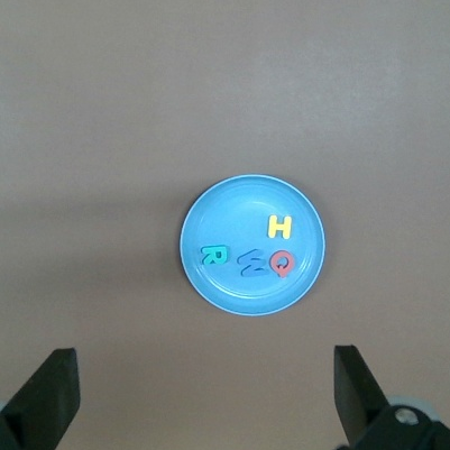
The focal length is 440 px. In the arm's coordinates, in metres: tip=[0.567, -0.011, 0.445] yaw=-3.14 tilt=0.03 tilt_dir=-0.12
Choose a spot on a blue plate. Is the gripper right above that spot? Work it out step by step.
Blue plate: pixel (233, 210)
Going straight down, the gripper lands at: (235, 202)
Gap right in the image ≈ -0.003 m
Gap up in the image ≈ -0.012 m
Image right, in the arm's axes = (cos(yaw), sin(yaw)) = (cos(-3.14), sin(-3.14)) = (-1.000, -0.002)
Image up, in the arm's axes = (-sin(yaw), cos(yaw)) = (0.002, -1.000)
Move = gap right · image right + gap up · image up = -0.003 · (-1.000, -0.002) + (-0.012) · (0.002, -1.000) = (0.003, 0.012) m
Target = tip + move = (0.567, -0.011) + (0.003, 0.012) = (0.570, 0.001) m
Distance to move = √(0.003² + 0.012²) = 0.012 m
Lined up (within 0.02 m)? 0.012 < 0.02, so yes
